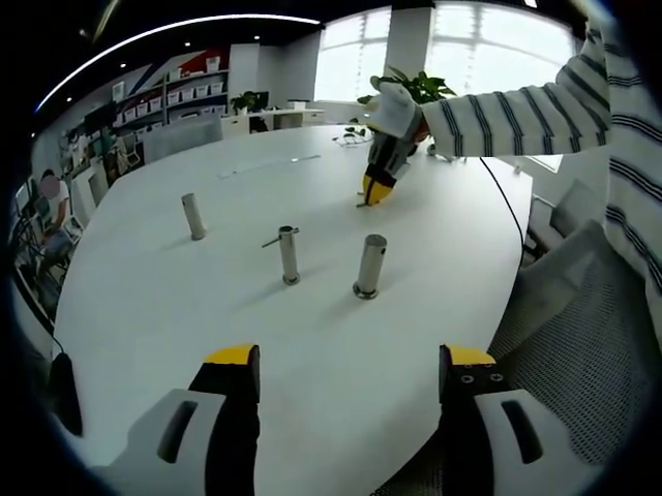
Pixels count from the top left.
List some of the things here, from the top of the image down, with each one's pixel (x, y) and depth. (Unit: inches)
green potted plant: [422, 88], 25.5 in
green potted plant: [241, 104], 92.1 in
silver metal cylinder: [198, 230], 10.1 in
silver metal cylinder: [286, 234], 7.2 in
white desk: [263, 239], 10.8 in
silver metal cylinder: [365, 286], 8.3 in

